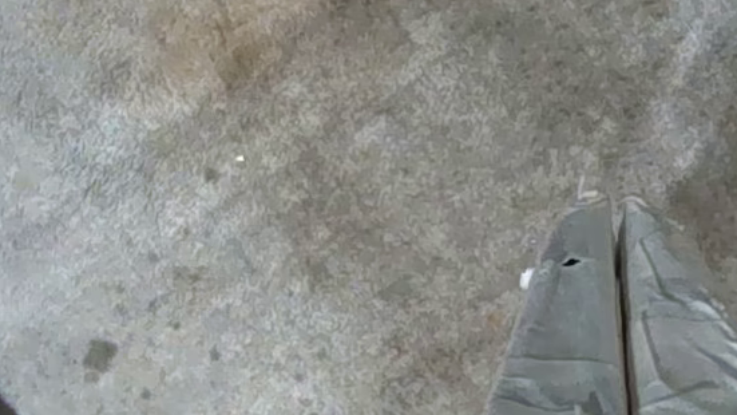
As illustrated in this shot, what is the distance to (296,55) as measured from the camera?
1.787 feet

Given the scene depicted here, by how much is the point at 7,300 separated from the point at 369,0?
0.302m

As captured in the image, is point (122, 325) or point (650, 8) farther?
point (122, 325)

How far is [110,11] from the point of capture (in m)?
0.569

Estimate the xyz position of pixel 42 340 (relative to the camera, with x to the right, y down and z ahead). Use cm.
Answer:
(-20.5, 8.7, 59.7)

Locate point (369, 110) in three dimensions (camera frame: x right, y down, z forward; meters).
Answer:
(0.004, -0.058, 0.537)

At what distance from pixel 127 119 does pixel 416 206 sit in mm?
186

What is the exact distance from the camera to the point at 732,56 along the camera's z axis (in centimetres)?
48.7

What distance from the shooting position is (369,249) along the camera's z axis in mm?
544

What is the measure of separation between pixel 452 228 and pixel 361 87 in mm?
101

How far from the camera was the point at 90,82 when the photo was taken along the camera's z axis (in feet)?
1.887

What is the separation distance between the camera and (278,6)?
0.545 m

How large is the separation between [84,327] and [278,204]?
15.2 cm

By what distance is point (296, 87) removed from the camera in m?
0.546

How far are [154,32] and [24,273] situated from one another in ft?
0.576

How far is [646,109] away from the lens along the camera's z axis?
50.0cm

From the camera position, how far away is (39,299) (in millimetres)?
595

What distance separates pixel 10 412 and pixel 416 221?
29.8cm

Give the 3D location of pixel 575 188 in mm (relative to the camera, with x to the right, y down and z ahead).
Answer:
(127, -12, 514)
